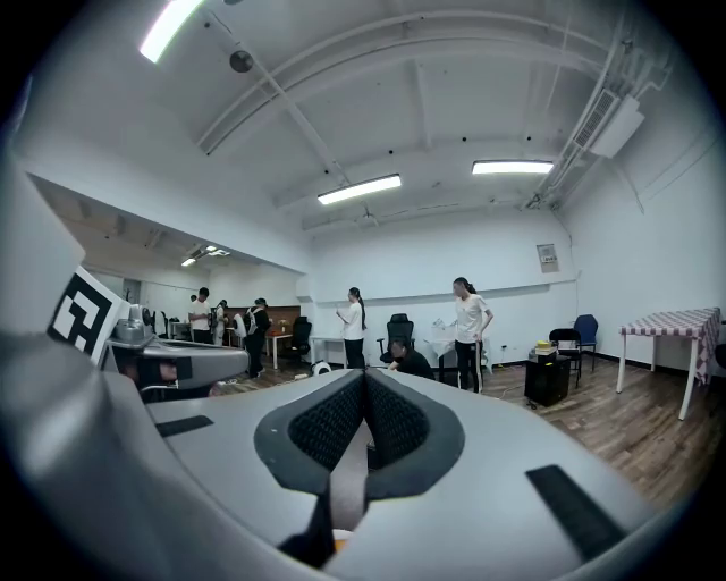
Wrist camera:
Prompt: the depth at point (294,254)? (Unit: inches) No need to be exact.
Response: 149 in

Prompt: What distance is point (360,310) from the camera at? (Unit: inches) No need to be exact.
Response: 118 in

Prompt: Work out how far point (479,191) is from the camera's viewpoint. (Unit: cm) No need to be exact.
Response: 294 cm

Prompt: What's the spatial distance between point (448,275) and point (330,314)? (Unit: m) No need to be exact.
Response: 2.81 m

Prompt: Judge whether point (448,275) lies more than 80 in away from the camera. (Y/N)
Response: Y

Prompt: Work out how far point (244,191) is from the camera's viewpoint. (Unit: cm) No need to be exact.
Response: 252 cm

